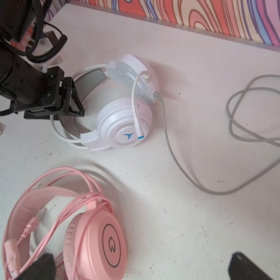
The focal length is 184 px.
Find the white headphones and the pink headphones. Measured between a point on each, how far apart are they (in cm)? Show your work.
White headphones: at (126, 117), depth: about 27.8 cm
Pink headphones: at (100, 244), depth: about 22.0 cm
Difference in the image plane: about 15.7 cm
Depth difference = 27.8 - 22.0 = 5.8 cm
Straight-line distance = sqrt(difference in the image plane^2 + depth difference^2) = sqrt(15.7^2 + 5.8^2) = 16.7 cm
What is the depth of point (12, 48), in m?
0.251
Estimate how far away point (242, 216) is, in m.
0.283
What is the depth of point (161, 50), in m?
0.445
